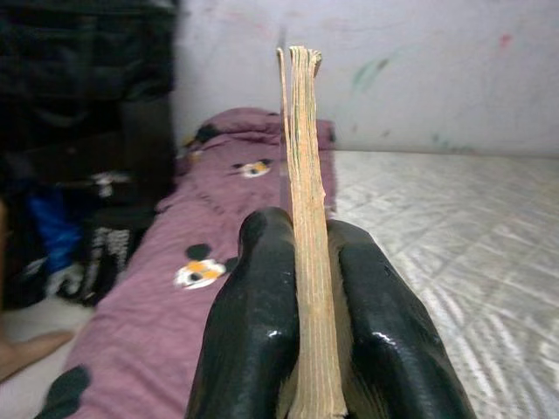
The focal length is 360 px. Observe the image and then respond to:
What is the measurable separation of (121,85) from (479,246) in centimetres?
94.4

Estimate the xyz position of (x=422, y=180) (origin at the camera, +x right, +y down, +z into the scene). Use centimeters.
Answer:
(44.3, -9.0, 111.8)

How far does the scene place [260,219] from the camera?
0.308 ft

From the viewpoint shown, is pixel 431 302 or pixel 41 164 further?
pixel 41 164

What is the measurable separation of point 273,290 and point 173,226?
80.2 centimetres

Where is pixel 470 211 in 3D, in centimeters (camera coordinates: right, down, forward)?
(50.1, 0.8, 93.8)

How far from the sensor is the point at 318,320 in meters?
0.07

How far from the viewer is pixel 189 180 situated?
3.343 feet

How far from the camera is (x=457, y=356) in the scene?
542mm

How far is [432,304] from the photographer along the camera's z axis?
2.097 ft

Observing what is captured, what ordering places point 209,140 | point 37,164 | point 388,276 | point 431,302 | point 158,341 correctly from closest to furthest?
1. point 388,276
2. point 158,341
3. point 431,302
4. point 37,164
5. point 209,140

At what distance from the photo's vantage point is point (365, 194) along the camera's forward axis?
1.02 meters

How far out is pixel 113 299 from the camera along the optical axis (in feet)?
2.04

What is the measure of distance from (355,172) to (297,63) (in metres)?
1.06

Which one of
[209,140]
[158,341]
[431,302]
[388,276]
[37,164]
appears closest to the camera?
[388,276]

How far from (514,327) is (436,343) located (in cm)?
67.3

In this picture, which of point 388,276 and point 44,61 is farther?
point 44,61

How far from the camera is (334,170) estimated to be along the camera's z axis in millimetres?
1160

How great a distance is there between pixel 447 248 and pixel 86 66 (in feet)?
3.14

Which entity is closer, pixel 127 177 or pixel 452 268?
pixel 452 268

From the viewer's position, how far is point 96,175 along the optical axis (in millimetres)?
1031

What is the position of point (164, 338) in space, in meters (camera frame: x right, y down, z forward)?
(-0.180, 0.199, 0.541)

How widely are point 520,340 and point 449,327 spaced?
10.9 cm
